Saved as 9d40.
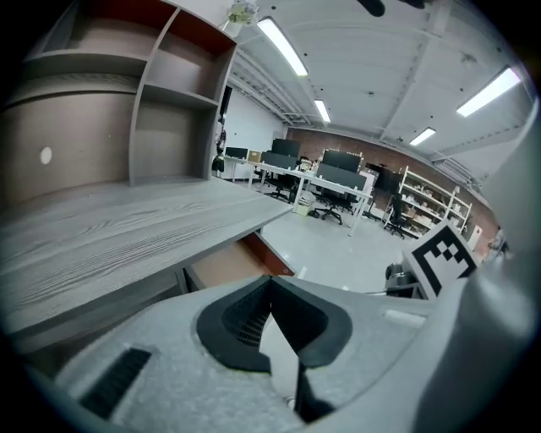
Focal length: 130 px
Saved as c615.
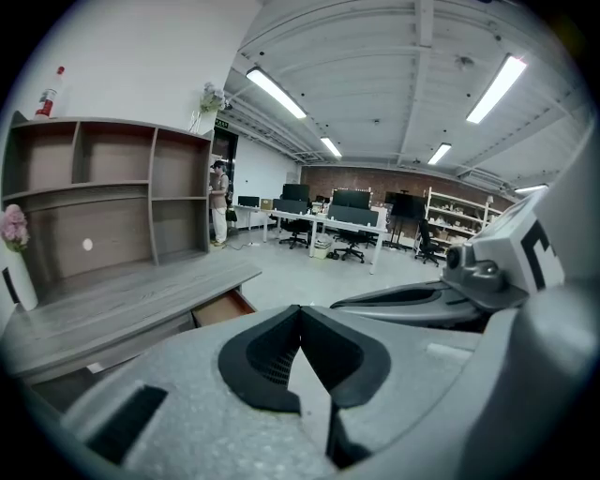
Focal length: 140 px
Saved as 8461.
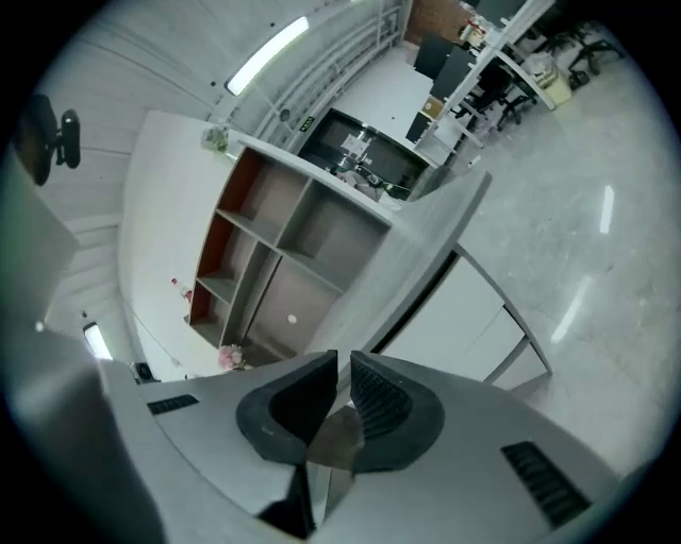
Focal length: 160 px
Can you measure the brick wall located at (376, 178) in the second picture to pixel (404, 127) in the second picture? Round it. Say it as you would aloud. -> Seven feet.
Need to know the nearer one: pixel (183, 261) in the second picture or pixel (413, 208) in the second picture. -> Pixel (183, 261) in the second picture.
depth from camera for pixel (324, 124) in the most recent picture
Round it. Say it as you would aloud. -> Nine feet.
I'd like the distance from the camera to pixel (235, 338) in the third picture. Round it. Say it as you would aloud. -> Two feet.
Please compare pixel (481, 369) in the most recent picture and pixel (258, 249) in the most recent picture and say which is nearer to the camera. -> Pixel (481, 369) in the most recent picture.
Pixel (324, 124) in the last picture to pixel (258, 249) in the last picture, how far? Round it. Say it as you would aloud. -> Twelve feet.
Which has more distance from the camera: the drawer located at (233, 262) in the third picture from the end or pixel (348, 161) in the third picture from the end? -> Pixel (348, 161) in the third picture from the end.
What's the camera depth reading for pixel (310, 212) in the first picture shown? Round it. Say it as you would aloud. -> Nine feet.
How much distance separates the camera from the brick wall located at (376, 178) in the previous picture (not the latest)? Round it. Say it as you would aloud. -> Fourteen feet.
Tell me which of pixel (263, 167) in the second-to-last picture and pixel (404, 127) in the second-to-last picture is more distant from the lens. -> Pixel (263, 167) in the second-to-last picture.
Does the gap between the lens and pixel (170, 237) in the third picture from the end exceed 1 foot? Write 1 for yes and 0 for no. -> 0
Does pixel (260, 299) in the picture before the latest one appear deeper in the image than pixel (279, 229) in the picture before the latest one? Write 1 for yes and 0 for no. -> 0
